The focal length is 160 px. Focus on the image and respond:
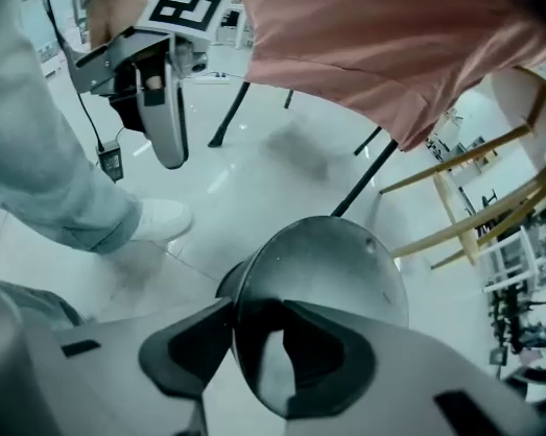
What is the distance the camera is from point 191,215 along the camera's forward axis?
38.5 cm

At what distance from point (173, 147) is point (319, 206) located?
1.574 ft

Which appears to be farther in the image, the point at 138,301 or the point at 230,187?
the point at 230,187

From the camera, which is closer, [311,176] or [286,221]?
[286,221]

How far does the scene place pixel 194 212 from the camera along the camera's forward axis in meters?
0.392

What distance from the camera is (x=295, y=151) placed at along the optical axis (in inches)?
25.21

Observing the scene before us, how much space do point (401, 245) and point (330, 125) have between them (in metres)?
0.778

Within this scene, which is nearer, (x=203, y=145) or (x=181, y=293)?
(x=181, y=293)

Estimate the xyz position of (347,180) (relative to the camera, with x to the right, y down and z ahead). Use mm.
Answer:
(325, -164, 655)

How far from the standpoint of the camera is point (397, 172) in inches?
35.97

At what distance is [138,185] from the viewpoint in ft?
1.212

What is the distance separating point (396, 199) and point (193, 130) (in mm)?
1021

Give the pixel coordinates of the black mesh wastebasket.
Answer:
(335, 262)

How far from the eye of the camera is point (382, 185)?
2.482 ft

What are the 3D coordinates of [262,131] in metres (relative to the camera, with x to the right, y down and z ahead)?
(-0.042, -0.376, 0.642)

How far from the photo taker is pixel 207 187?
0.437 meters

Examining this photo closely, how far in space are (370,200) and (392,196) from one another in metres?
0.224

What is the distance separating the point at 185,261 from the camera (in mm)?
328
